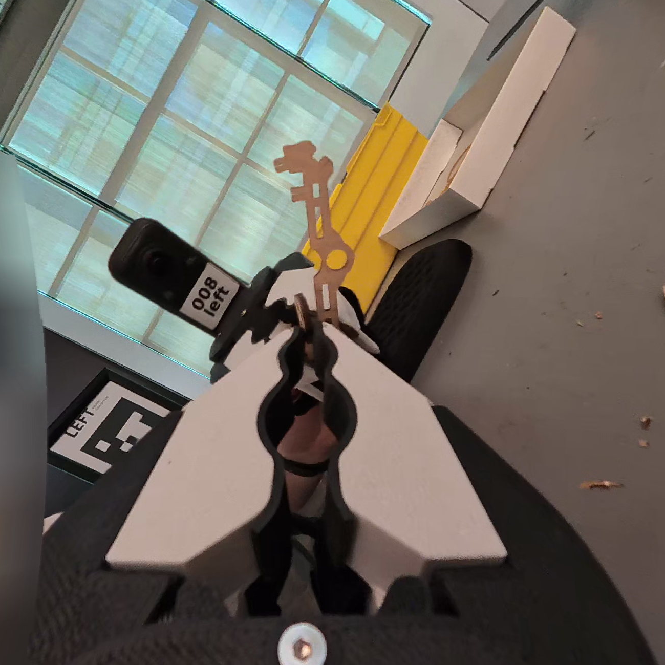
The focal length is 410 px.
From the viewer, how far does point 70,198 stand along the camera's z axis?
106.59 inches

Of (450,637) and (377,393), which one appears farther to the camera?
(377,393)

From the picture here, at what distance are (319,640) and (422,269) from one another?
12.59 inches

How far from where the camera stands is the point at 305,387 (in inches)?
7.34

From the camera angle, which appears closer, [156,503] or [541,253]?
[156,503]

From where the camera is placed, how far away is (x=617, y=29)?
1.003ft

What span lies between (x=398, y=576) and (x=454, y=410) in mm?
179

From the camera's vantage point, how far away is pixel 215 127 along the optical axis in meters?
2.902

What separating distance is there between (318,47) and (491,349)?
3.447 metres

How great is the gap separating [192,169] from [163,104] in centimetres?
44.7

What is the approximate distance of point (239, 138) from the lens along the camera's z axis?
9.617 ft

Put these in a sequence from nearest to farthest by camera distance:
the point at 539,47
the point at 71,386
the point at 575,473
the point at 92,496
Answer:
1. the point at 92,496
2. the point at 575,473
3. the point at 539,47
4. the point at 71,386

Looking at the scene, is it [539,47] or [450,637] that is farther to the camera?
[539,47]

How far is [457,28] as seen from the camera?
3.156m

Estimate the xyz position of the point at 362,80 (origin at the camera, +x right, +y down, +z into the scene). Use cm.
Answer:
(19.6, -177.1, 310.5)

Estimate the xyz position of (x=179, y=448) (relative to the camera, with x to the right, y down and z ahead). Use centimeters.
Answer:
(-3.2, 2.4, 8.1)

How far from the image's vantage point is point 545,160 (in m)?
0.296

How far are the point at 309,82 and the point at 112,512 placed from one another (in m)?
3.449

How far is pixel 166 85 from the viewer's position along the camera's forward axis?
2.840 m

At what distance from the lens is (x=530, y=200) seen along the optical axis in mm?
285

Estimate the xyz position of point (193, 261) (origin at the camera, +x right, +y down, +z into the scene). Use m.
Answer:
(-0.092, -0.045, 0.270)

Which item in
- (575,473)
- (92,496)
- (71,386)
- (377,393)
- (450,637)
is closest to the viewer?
(450,637)

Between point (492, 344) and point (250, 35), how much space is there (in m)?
3.446
